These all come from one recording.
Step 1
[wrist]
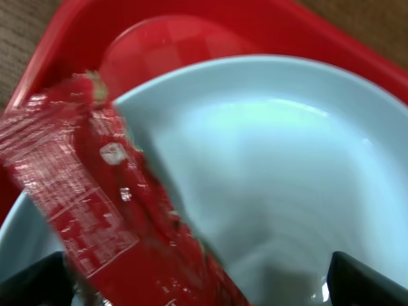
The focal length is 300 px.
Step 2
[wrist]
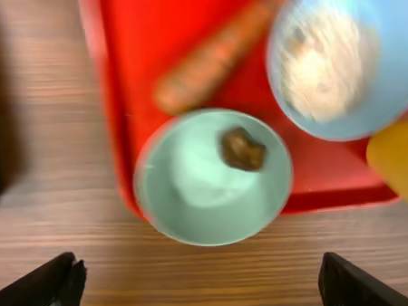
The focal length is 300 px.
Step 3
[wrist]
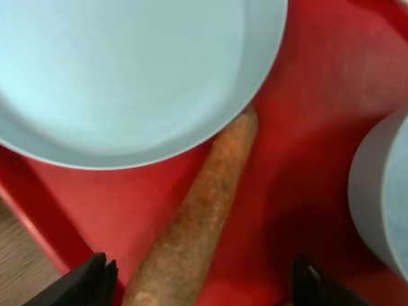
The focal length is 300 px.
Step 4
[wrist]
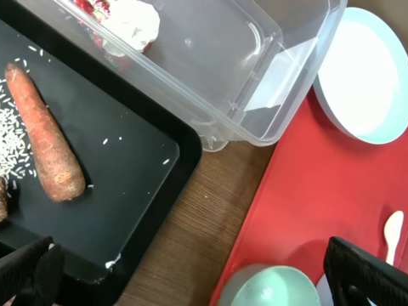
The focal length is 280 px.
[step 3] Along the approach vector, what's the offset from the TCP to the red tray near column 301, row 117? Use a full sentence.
Measured along the approach axis, the fingertips are short of the red tray near column 301, row 117 by 9.7 cm.

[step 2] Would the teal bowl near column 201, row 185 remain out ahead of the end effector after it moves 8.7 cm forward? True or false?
True

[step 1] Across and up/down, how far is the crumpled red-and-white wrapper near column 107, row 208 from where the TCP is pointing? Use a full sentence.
For a straight-on approach to the crumpled red-and-white wrapper near column 107, row 208, shift the end effector 2.5 cm left and 2.5 cm up.

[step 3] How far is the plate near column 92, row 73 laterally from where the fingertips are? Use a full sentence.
Seen from the wrist camera, the plate near column 92, row 73 is offset from the fingertips by 5.9 cm left.

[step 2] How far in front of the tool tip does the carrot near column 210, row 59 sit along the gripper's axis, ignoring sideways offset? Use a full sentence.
Moving straight along its axis, the tool tip reaches the level of the carrot near column 210, row 59 after 14.3 cm.

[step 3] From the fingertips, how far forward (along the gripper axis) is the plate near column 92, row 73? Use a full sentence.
Moving straight along its axis, the tool tip reaches the level of the plate near column 92, row 73 after 9.5 cm.

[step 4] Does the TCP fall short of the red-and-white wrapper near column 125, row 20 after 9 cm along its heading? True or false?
True

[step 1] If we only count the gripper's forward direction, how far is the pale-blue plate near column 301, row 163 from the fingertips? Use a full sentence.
The pale-blue plate near column 301, row 163 lies ahead of the gripper tips, along the gripper axis, by 3.5 cm.

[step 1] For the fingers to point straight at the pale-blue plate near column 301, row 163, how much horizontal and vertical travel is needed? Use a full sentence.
To point right at the pale-blue plate near column 301, row 163, I need to shift 4.1 cm right and 2.1 cm up.

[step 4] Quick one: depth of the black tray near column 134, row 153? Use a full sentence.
The depth of the black tray near column 134, row 153 is 28.4 cm.

